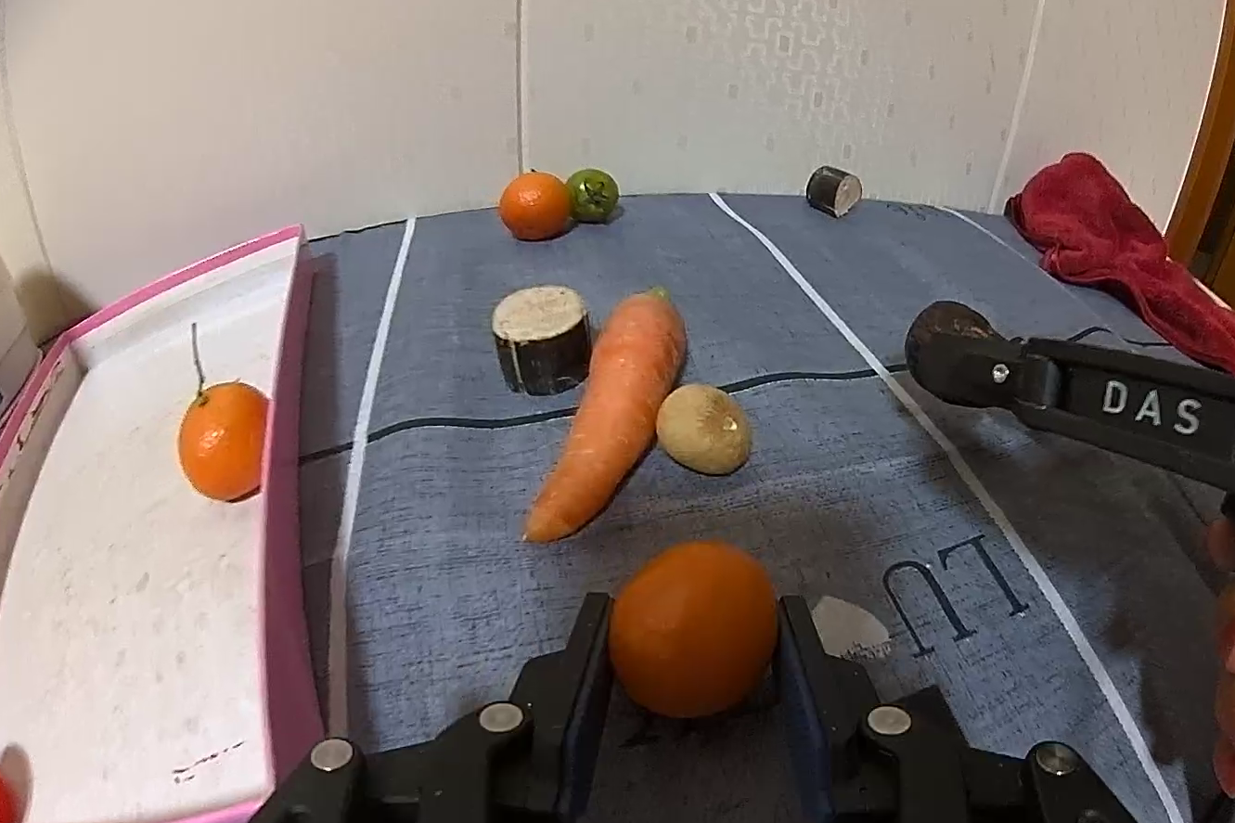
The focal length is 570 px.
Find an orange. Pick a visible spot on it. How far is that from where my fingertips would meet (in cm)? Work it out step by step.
Where the fingertips would meet: at (691, 610), depth ≈ 13.1 cm
Orange: at (694, 626), depth ≈ 9.9 cm
Forward = object depth − fingertip depth = 9.9 − 13.1 = -3.2 cm
Right of the fingertips ≈ 0.1 cm
Down from the fingertips ≈ -0.5 cm
Distance = √(forward² + right² + down²) = √((-3.2)² + 0.1² + (-0.5)²) = 3.2 cm
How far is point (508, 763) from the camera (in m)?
0.069
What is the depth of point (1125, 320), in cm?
30.2
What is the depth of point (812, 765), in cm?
7.3
